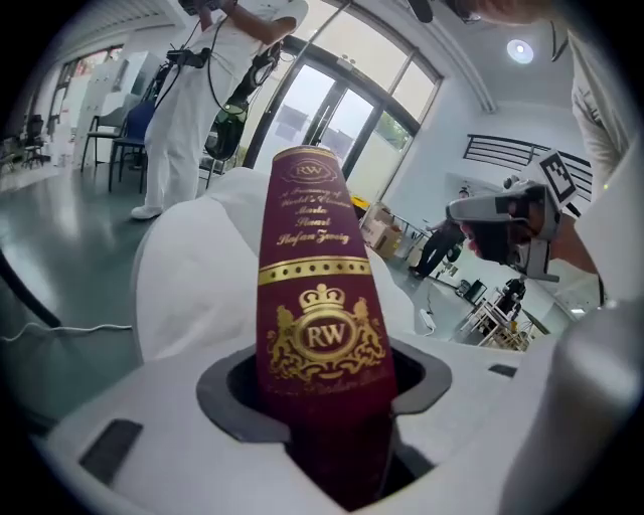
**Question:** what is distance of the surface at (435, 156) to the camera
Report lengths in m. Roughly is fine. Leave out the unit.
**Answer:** 2.53

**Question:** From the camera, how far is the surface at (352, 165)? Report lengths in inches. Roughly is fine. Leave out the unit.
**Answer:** 100

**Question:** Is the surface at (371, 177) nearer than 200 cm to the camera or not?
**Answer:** nope

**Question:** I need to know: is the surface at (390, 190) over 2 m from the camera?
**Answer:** yep

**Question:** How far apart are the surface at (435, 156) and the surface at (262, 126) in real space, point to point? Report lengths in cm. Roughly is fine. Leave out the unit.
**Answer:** 348

